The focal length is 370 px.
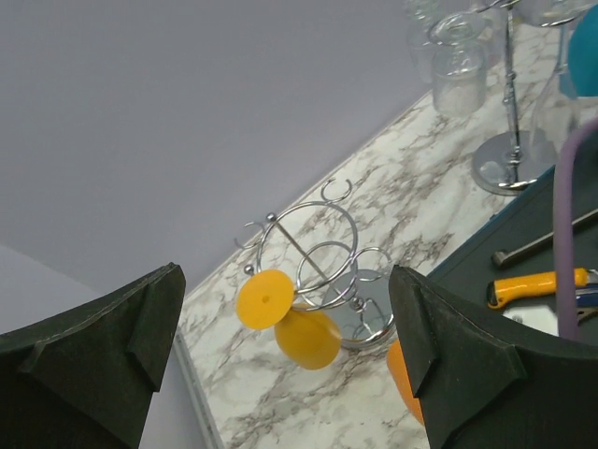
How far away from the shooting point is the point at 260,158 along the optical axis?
788 millimetres

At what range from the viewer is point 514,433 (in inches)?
2.74

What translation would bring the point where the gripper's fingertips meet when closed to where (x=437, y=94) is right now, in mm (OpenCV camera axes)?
(191, -201, 347)

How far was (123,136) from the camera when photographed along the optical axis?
62.7 centimetres

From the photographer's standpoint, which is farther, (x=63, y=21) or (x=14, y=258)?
(x=14, y=258)

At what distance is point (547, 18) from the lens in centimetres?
39.3

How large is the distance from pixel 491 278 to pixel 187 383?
603mm

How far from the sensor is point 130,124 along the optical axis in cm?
62.2

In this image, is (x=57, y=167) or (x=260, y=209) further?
(x=260, y=209)

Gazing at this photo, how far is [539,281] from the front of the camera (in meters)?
0.49

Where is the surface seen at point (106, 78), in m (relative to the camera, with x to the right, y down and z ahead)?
(-0.306, -0.237, 0.569)

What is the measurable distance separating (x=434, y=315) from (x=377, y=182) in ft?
2.38

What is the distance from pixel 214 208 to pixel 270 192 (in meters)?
0.14

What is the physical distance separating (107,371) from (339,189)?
2.556 ft

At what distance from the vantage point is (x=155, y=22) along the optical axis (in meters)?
0.56

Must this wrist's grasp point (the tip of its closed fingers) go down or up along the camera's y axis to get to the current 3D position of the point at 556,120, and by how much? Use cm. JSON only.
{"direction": "up", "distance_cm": 17.8}

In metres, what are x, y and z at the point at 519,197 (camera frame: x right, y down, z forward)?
(0.357, -0.052, 0.598)

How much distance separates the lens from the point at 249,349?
0.71m

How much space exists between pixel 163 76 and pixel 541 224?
650 millimetres

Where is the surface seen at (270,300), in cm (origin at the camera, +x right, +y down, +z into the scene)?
(-3.7, 8.3, 42.6)

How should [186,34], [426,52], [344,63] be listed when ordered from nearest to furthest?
[426,52], [186,34], [344,63]

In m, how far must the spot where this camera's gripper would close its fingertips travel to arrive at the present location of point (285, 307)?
0.27

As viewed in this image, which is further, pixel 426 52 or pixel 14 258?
pixel 14 258

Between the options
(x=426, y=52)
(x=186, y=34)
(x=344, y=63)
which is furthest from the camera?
(x=344, y=63)

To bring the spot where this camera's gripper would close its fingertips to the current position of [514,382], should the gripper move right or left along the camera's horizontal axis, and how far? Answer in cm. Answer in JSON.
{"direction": "right", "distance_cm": 4.6}

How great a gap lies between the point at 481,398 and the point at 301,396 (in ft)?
1.94

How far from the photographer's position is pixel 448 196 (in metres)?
0.71
